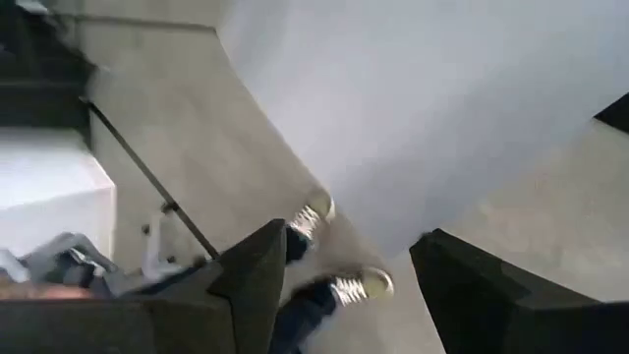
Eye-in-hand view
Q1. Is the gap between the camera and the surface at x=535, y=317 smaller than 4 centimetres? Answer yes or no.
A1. no

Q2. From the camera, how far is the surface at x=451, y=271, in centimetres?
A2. 7.9 centimetres

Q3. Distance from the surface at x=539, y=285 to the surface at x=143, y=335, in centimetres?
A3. 7.0 centimetres

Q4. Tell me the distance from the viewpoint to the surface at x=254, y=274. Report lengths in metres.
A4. 0.071 metres

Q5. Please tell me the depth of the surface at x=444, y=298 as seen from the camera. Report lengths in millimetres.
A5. 83 millimetres

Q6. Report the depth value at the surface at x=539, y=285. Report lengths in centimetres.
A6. 6.4 centimetres

